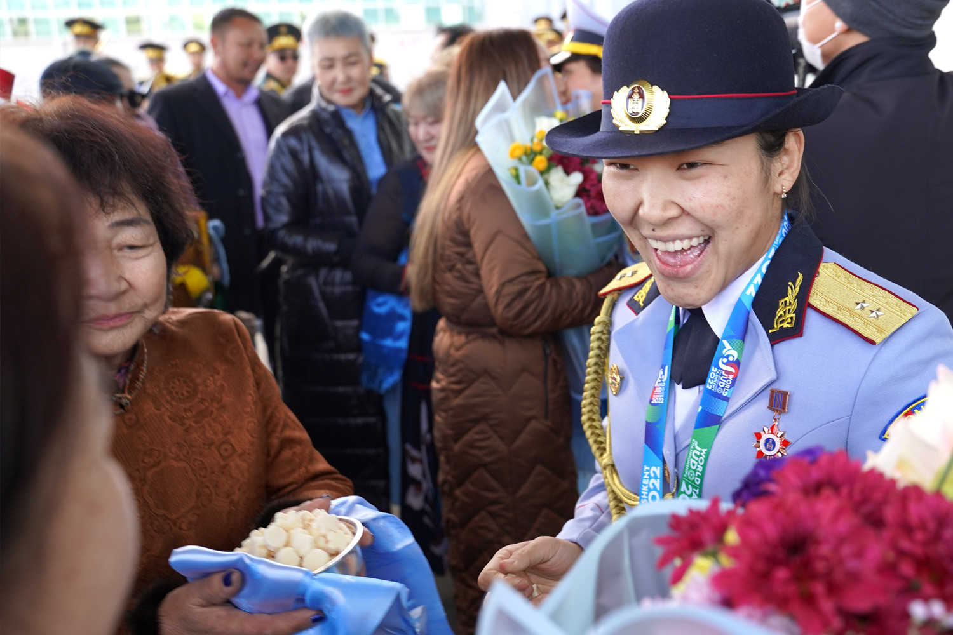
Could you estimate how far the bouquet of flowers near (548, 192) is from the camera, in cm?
Roughly 209 cm
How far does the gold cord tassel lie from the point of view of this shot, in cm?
Roughly 154 cm
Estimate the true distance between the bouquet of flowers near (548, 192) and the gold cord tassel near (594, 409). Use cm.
Roughly 65 cm
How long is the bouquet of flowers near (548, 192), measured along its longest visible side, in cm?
Roughly 58 cm
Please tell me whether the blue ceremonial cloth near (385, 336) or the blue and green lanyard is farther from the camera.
The blue ceremonial cloth
